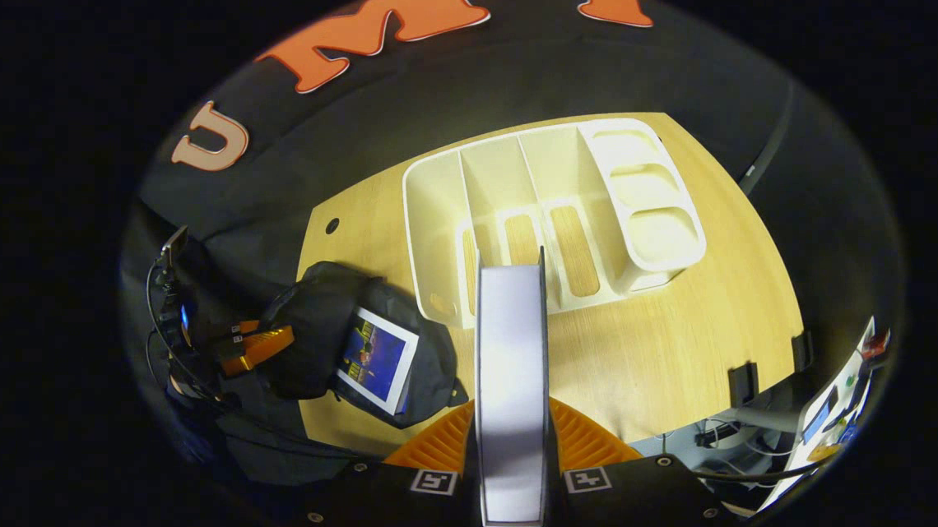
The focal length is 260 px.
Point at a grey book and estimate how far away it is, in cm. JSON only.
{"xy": [510, 379], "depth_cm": 11.6}
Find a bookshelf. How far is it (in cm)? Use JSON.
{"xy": [552, 207], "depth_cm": 45.1}
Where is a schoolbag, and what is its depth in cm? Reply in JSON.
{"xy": [322, 322], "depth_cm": 35.6}
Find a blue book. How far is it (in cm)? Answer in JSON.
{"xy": [380, 359], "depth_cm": 40.6}
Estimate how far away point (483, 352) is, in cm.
12.2
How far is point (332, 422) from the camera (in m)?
0.469
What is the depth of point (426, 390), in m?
0.390
